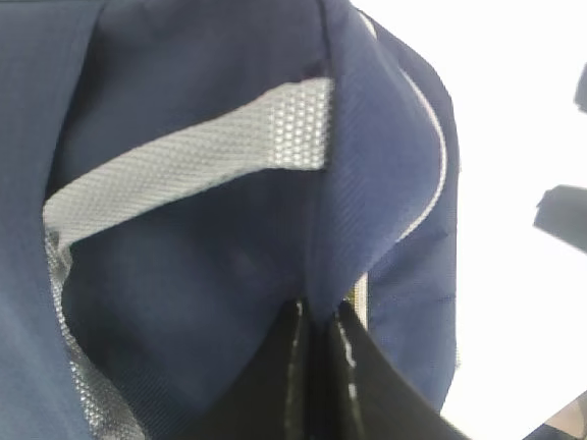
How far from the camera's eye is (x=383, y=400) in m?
0.077

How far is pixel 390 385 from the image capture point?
8.2 centimetres

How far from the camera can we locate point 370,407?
75 mm

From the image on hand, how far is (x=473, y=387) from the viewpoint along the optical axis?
0.433 m

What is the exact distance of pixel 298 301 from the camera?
0.116 metres

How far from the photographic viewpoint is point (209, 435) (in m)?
0.069
